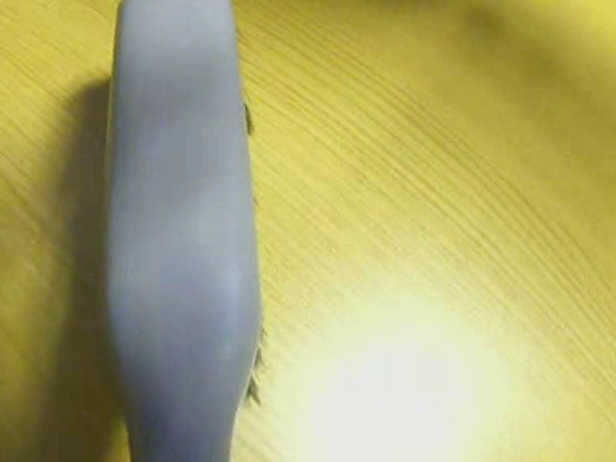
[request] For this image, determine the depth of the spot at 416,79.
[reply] about 0.232 m
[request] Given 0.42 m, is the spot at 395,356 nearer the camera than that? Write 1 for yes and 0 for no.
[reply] 1
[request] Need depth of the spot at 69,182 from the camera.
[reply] about 0.166 m
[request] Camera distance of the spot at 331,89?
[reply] about 0.215 m
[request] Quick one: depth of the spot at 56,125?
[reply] about 0.175 m
